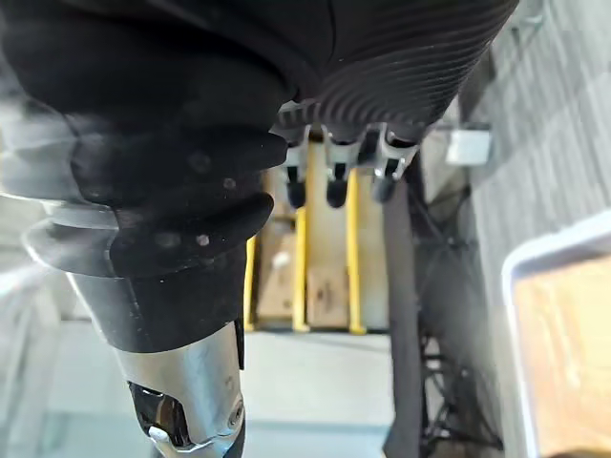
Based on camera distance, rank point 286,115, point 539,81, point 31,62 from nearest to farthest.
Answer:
1. point 31,62
2. point 286,115
3. point 539,81

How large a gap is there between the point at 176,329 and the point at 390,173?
141mm

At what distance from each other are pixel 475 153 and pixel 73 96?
4.760ft

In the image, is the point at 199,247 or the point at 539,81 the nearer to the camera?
the point at 199,247

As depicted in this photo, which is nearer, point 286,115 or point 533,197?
point 286,115

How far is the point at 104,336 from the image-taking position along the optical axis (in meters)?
0.074

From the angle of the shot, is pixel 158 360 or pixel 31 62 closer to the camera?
pixel 31 62

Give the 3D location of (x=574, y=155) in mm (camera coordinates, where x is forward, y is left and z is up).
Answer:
(784, -752, 234)

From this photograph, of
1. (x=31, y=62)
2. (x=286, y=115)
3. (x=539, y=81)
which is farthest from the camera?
(x=539, y=81)

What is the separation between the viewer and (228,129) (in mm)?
57

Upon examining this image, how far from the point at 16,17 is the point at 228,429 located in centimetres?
12.1

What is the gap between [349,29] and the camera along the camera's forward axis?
62 millimetres

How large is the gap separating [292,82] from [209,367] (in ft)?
0.262

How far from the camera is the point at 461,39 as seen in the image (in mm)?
69

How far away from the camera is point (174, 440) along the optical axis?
0.316 ft

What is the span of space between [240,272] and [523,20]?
133.7 cm

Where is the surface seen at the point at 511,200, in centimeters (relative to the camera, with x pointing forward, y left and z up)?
(102.0, -74.7, 14.0)

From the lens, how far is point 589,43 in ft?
2.347

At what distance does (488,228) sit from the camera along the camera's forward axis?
3.780ft

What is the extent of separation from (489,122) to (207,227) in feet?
4.527

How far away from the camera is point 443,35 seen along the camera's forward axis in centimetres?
6.8

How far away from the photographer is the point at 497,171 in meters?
1.086

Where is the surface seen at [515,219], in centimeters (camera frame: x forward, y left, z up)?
(100.7, -75.1, 7.2)
